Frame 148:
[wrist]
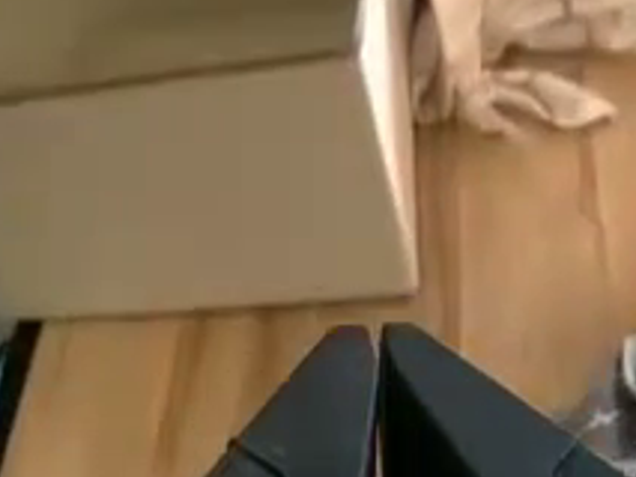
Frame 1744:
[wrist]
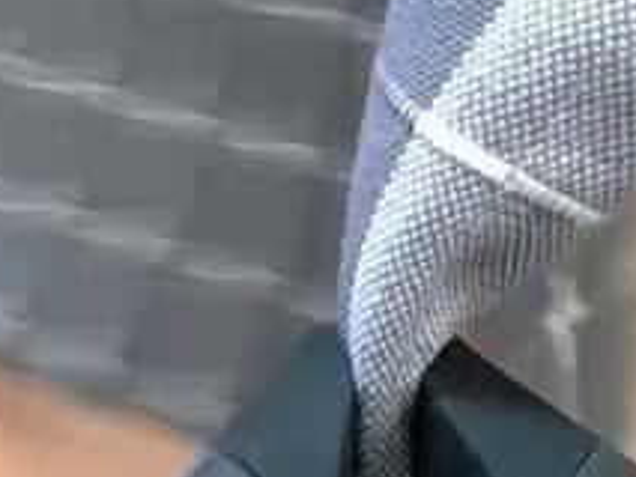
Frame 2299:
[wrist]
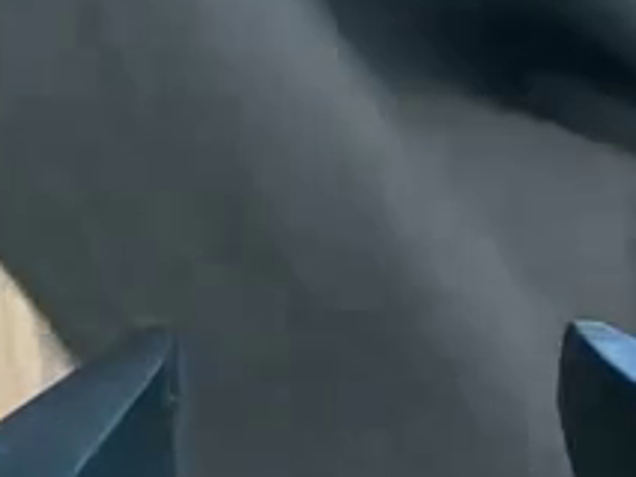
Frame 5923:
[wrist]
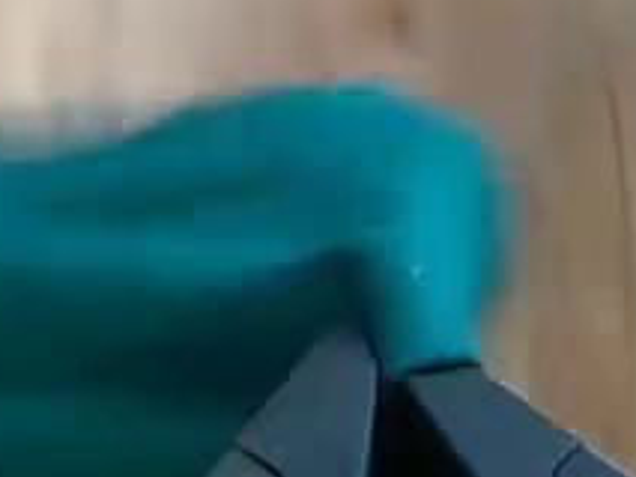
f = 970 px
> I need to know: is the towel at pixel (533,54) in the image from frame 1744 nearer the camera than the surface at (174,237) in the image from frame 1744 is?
Yep.
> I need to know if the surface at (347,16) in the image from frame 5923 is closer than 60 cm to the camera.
Yep.
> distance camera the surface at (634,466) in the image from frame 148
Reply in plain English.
I'd estimate 44.3 cm.
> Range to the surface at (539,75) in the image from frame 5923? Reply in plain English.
Depth: 42.2 cm.
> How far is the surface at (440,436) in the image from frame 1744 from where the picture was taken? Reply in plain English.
The camera is 8.2 cm from the surface at (440,436) in the image from frame 1744.
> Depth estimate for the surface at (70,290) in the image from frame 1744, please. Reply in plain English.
It's about 27.9 cm away.
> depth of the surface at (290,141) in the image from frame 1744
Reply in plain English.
Maybe 25.6 cm.
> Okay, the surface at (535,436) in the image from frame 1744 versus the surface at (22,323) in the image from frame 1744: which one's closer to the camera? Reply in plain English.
The surface at (535,436) in the image from frame 1744 is closest.
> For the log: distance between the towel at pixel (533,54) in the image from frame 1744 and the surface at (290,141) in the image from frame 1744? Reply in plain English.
About 17.4 cm apart.
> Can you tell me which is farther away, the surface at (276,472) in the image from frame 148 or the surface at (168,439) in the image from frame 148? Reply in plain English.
The surface at (168,439) in the image from frame 148 is more distant.
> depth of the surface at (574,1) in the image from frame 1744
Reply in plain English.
Estimated at 8.3 cm.
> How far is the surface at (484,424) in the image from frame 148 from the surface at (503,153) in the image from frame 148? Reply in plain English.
The distance is about 58.8 cm.
